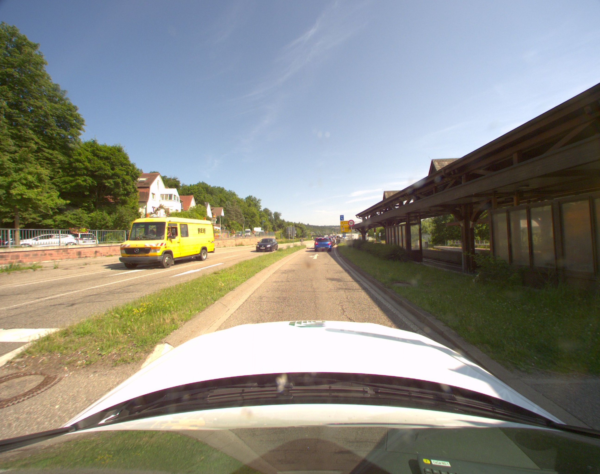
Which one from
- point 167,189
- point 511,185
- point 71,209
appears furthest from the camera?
point 167,189

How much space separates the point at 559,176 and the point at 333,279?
6295 mm

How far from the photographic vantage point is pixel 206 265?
1202 cm

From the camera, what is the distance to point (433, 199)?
933 centimetres

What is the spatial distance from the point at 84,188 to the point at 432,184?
3634 cm

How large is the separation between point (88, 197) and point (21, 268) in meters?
23.8

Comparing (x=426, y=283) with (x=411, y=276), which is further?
(x=411, y=276)

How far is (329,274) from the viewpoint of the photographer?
28.6ft

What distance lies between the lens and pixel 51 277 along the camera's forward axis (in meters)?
8.59

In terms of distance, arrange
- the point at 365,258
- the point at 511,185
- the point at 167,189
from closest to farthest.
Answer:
1. the point at 511,185
2. the point at 365,258
3. the point at 167,189

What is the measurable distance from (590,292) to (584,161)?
2.40m

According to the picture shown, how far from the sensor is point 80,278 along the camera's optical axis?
830 cm

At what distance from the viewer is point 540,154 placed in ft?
16.3

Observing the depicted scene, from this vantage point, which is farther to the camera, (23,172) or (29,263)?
(23,172)

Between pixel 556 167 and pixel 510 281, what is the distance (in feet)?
8.61

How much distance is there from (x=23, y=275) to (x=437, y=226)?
177ft

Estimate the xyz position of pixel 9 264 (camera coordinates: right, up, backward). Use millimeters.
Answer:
(-12643, -1215, -9639)

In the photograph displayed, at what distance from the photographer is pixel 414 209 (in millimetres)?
11144

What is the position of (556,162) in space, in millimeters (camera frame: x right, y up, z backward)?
(5260, 1516, -4689)

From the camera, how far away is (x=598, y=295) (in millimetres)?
4022

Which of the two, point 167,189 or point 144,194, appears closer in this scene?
point 144,194

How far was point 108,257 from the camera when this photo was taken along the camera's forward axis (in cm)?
1540

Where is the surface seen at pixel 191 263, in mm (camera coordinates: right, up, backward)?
(-6487, -1591, -12918)
